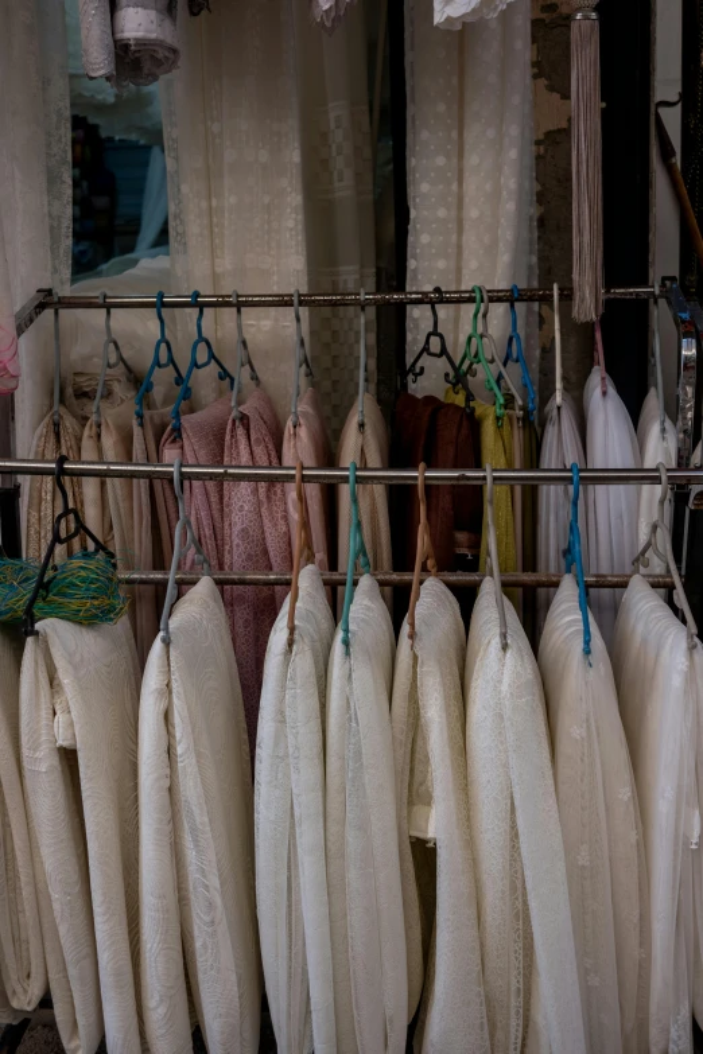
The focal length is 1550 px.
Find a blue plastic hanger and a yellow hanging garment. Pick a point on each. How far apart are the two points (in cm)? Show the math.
Blue plastic hanger: at (578, 559), depth ≈ 183.9 cm
Yellow hanging garment: at (501, 494), depth ≈ 214.7 cm
Offset in the image plane ≈ 10.3 cm
Depth offset = 214.7 - 183.9 = 30.8 cm
Total distance = √(offset in the image plane² + depth offset²) = √(10.3² + 30.8²) = 32.5 cm
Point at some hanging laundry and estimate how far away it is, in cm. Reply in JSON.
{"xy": [253, 544], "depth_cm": 217.4}
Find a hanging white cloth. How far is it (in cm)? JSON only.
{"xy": [610, 498], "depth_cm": 216.7}
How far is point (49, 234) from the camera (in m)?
2.314
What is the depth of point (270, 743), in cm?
178.5
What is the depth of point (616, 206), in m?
2.469
